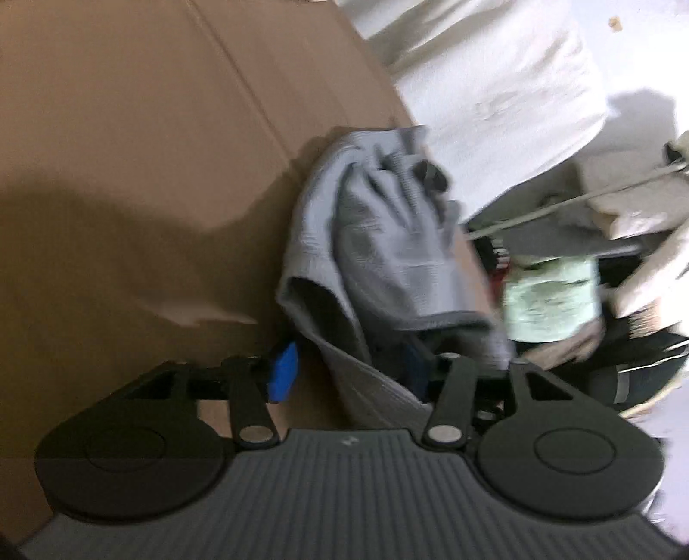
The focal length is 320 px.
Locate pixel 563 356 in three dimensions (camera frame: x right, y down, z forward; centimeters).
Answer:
(91.0, 30.8, 112.1)

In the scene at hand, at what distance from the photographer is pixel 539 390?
0.079 meters

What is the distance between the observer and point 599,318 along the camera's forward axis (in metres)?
1.034

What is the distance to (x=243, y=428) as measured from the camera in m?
0.064

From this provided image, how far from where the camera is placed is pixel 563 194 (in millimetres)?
946

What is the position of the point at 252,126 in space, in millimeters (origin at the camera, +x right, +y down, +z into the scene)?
(-56, -90, 162)

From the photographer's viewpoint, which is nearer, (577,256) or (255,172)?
(255,172)

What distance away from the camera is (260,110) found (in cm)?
17.2

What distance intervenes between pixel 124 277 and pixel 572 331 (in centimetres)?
136.0

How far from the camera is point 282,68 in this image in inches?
8.07

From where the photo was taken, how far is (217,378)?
0.087 metres

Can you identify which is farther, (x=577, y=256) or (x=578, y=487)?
(x=577, y=256)

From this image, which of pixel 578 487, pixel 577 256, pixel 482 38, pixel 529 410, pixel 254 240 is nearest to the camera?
pixel 578 487

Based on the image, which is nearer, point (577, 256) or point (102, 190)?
point (102, 190)

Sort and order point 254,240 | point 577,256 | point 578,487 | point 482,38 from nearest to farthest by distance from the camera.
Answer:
point 578,487, point 254,240, point 482,38, point 577,256

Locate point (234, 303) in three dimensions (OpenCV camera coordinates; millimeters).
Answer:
(-50, 9, 133)

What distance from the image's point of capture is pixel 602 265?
938 millimetres

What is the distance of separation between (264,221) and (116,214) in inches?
3.18

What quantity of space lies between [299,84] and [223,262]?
0.176m

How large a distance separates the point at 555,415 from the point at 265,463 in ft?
0.218

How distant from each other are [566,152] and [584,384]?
955 millimetres

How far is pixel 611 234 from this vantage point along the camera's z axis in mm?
678

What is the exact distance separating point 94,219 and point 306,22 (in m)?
0.326
